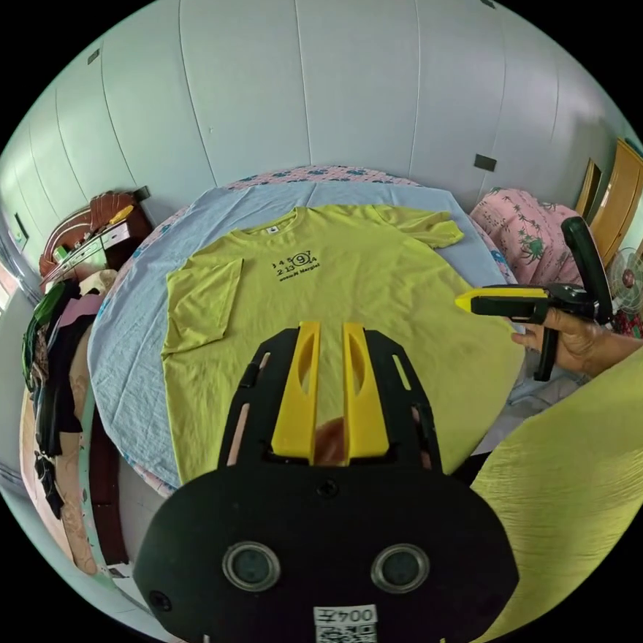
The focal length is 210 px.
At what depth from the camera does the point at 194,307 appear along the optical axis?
54.7cm

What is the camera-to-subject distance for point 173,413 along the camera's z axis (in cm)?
37.0

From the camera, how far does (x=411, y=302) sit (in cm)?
49.1

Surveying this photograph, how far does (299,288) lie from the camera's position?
552mm

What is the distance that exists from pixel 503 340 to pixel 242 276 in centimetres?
76.4

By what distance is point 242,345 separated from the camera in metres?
0.46

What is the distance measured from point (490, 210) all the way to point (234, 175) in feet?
6.78

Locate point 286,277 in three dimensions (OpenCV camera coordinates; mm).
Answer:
(-102, -127, 581)

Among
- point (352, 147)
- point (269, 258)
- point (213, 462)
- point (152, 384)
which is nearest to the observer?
point (213, 462)

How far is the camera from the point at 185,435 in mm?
344

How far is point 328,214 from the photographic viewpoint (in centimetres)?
77.4

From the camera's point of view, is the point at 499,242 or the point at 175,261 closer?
the point at 175,261

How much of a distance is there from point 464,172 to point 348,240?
5.243 ft

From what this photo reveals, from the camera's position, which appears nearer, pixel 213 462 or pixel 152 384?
pixel 213 462

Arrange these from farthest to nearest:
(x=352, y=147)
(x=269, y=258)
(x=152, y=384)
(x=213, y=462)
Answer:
(x=352, y=147), (x=269, y=258), (x=152, y=384), (x=213, y=462)

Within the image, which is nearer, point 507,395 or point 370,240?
point 507,395

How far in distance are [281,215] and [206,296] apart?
0.48m

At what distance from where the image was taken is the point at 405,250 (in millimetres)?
604

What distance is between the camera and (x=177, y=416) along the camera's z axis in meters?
0.37

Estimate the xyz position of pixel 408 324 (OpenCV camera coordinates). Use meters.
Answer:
(0.203, 0.007, 0.458)

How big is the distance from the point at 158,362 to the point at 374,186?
3.997 ft

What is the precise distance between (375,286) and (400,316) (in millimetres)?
112

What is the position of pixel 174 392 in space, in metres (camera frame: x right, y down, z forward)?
(-0.349, 0.166, 0.399)
